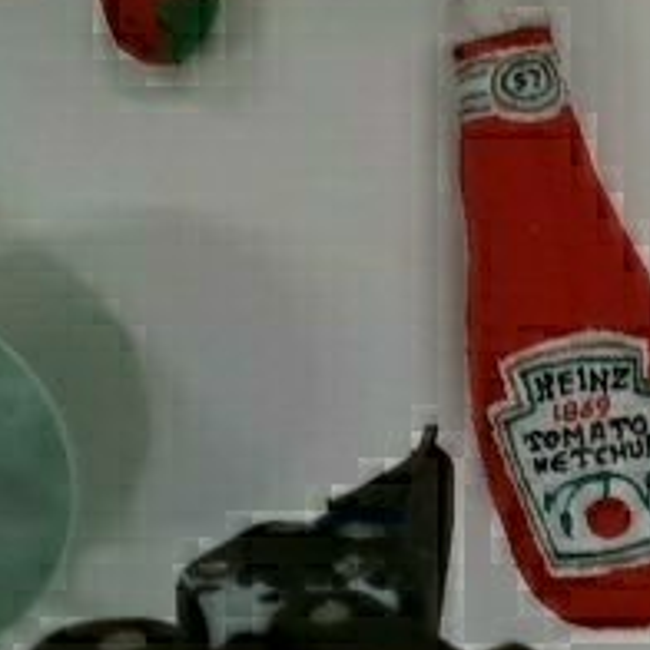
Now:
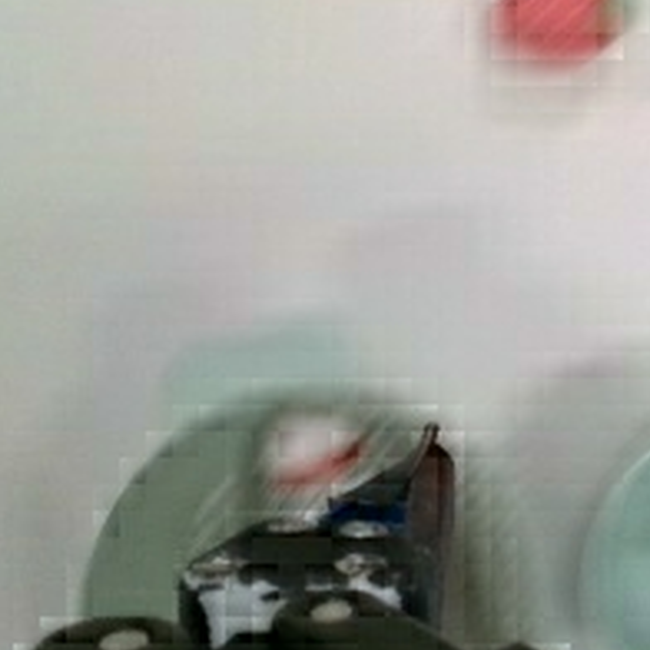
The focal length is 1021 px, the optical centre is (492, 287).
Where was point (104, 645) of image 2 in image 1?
on the gripper
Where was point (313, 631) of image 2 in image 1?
on the gripper
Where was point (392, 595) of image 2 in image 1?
on the gripper
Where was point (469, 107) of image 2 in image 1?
out of view
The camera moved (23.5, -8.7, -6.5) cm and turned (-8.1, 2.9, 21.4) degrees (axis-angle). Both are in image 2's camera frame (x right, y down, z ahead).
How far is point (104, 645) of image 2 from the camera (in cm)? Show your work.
In image 1: it moves with the camera, so can't triangulate
Depth ≈ 9.6 cm
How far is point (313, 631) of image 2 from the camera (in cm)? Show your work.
In image 1: it moves with the camera, so can't triangulate
Depth ≈ 9.8 cm
